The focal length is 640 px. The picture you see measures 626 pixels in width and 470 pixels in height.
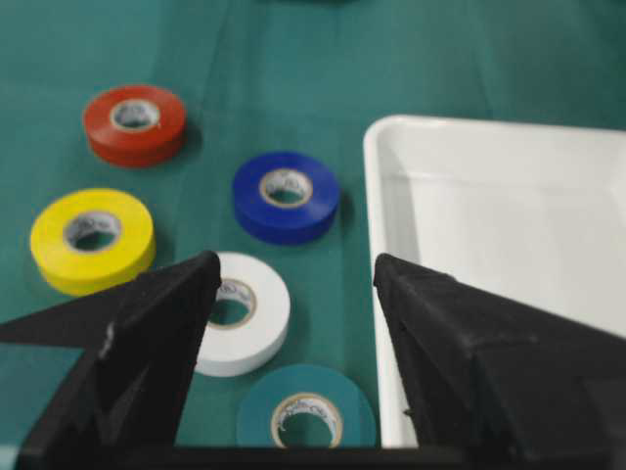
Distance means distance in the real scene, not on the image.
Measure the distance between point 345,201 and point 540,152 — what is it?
0.515ft

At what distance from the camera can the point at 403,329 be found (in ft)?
0.437

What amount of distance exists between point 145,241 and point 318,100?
0.212 meters

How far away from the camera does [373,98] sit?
54.3 cm

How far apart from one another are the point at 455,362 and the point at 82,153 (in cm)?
43.0

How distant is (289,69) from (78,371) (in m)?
0.508

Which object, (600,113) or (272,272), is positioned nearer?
(272,272)

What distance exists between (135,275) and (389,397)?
0.178m

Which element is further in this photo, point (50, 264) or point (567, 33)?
point (567, 33)

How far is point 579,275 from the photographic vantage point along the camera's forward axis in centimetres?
42.9

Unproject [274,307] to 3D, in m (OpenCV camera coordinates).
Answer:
(-0.020, 0.037, 0.373)

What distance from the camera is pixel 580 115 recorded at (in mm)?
551

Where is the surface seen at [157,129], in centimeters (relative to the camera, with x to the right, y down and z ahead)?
(-11.0, -8.4, 46.5)

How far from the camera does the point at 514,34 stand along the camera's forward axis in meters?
0.628

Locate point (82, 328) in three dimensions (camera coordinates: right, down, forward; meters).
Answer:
(-0.034, 0.013, 0.096)

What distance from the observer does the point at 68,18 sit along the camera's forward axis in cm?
58.6

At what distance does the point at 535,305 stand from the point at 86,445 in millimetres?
369

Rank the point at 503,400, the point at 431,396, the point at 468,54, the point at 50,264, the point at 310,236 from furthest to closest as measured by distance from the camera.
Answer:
the point at 468,54
the point at 310,236
the point at 50,264
the point at 431,396
the point at 503,400

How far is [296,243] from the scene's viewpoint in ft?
1.398

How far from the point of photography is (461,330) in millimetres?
96

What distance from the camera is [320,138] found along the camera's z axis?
0.503 m

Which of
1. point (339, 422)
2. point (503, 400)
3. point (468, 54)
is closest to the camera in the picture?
point (503, 400)

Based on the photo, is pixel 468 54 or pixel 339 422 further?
pixel 468 54
